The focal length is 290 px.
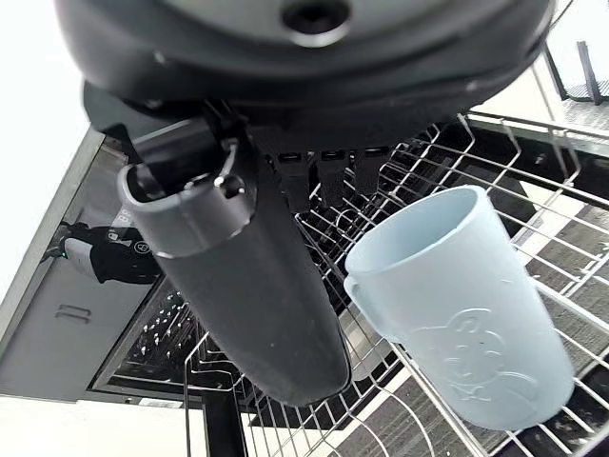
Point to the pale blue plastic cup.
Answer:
(467, 305)

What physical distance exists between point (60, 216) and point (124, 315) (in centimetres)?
12.8

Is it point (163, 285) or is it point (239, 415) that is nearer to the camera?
point (163, 285)

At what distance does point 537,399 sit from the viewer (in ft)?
0.409

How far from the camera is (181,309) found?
0.343m

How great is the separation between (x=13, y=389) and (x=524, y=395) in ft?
1.376

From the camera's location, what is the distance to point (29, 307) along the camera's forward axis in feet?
0.810

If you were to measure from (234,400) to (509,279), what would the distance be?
0.441m

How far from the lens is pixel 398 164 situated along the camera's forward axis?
0.377m

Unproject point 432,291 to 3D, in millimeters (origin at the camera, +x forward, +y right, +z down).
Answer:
(121, 54, 23)

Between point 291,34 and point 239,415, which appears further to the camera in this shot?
point 239,415

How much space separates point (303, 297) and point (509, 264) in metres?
0.097

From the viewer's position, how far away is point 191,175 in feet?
0.182

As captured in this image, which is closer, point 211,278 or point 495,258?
point 211,278

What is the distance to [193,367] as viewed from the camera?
0.397 meters

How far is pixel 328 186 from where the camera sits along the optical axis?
124mm

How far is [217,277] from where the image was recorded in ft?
0.203

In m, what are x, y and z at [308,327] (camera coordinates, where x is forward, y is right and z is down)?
(0.077, 0.002, 0.024)
